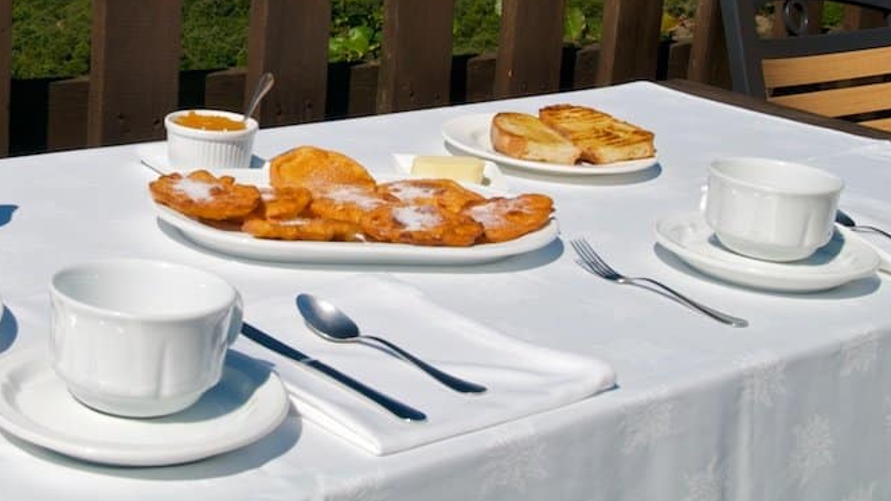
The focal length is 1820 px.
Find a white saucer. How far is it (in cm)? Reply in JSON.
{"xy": [129, 437], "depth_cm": 94.5}
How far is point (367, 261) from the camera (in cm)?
124.1
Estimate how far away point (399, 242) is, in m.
1.249
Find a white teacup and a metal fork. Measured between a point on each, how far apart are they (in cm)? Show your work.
White teacup: at (141, 333), depth ≈ 93.0 cm
Metal fork: at (647, 284), depth ≈ 123.0 cm
Gap across the image ≈ 33.2 cm
Depth gap = 123.0 - 93.0 = 30.0 cm
Distance = sqrt(gap across the image^2 + depth gap^2) = sqrt(33.2^2 + 30.0^2) = 44.7 cm
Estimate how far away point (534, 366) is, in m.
1.068
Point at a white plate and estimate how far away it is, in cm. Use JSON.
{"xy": [350, 249], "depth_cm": 123.2}
